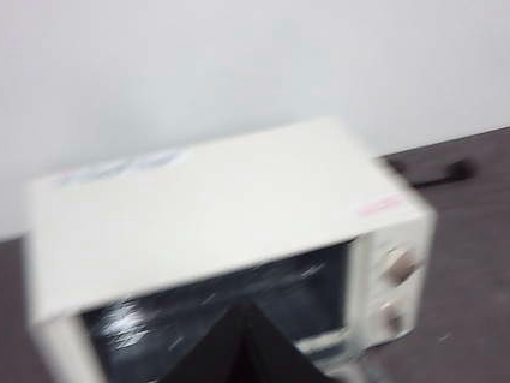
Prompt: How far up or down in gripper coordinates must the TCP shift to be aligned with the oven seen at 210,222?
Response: down: 4.6 inches

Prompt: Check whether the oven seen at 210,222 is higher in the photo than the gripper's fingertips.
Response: yes

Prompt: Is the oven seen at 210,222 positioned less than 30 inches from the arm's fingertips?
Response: yes

